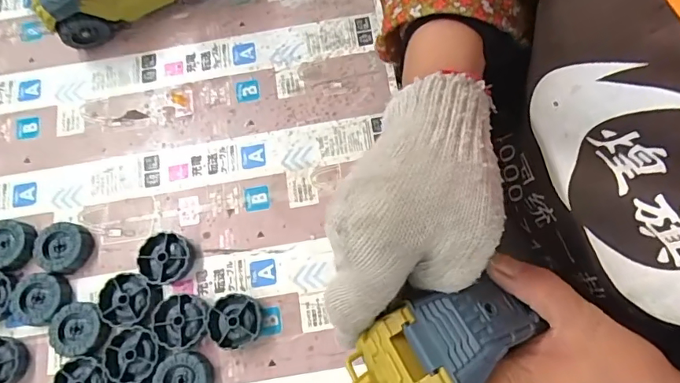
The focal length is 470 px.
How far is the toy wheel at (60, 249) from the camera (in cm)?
36.4
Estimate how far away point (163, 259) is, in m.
0.35
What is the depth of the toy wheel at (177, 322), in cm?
34.7
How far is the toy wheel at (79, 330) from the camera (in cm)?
34.6
